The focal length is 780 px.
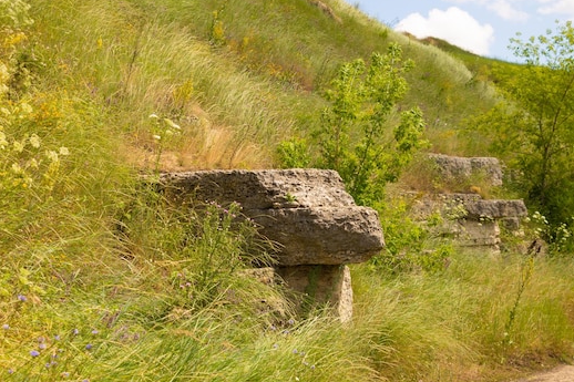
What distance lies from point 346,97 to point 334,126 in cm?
80

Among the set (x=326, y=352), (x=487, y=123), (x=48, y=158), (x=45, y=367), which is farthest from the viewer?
(x=487, y=123)

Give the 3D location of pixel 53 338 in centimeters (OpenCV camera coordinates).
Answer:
(-92, 58, 313)

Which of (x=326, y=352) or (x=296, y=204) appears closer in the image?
(x=326, y=352)

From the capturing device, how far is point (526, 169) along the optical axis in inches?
579

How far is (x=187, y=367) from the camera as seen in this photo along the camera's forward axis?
3470 mm

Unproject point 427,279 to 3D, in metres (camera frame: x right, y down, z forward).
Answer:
(1.47, 0.93, 8.17)

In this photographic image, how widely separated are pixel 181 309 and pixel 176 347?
1.13 m

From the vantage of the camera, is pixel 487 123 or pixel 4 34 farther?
pixel 487 123

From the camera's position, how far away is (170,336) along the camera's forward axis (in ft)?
12.2

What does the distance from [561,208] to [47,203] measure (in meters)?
11.6

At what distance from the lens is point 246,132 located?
8143mm

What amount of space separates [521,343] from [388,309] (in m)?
2.22

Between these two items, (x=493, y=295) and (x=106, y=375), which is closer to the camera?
(x=106, y=375)

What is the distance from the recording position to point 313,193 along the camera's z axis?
6446mm

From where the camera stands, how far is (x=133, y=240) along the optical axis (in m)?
5.71

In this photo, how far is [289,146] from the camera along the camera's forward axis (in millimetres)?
7755

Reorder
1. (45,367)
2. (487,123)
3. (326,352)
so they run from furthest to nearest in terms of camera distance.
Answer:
(487,123) → (326,352) → (45,367)

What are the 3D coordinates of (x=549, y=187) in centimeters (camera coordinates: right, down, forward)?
(487, -6, 1445)

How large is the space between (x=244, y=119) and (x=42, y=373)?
565 cm

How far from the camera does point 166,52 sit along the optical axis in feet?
28.9

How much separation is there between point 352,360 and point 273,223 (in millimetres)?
1328

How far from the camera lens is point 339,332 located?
5.75 m
